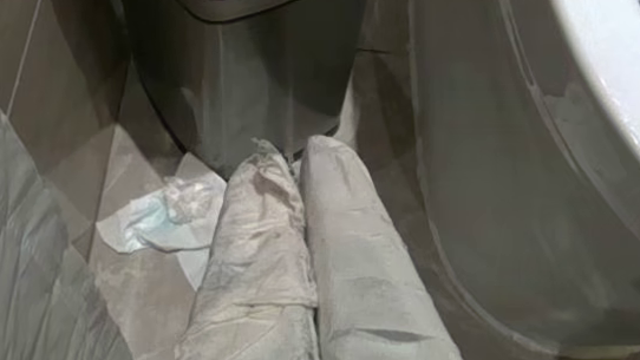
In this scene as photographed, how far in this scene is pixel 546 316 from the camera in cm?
68.8

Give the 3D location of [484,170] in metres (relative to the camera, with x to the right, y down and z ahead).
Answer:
(0.136, -0.007, 0.667)

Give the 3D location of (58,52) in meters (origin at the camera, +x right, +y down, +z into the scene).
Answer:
(-0.202, -0.098, 0.576)

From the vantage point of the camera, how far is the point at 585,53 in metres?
0.37

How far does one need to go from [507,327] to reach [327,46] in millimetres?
318

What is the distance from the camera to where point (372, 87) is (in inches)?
34.26

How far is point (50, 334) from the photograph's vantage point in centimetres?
30.7

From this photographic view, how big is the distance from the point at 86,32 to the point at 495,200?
0.37 meters

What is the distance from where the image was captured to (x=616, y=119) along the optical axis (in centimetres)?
35.9

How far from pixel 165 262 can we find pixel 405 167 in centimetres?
27.6

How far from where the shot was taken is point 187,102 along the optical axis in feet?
2.20

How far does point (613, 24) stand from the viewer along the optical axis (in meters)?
0.38

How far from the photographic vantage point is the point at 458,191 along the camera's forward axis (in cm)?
73.3

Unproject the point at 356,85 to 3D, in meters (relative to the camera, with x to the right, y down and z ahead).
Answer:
(0.037, -0.103, 0.866)

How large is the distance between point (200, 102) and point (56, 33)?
0.457 ft

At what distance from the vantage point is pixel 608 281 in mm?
503

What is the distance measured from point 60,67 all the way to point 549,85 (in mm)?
367

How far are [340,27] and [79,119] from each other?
235 mm
